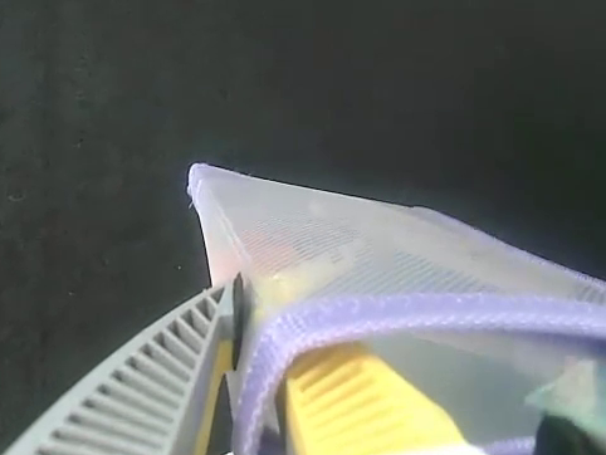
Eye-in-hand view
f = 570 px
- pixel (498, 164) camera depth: 328 millimetres
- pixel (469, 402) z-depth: 153 millimetres
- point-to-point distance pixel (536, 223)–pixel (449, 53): 113 millimetres
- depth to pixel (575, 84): 338 millimetres
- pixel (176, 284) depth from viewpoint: 312 millimetres
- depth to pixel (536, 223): 323 millimetres
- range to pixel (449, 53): 340 millimetres
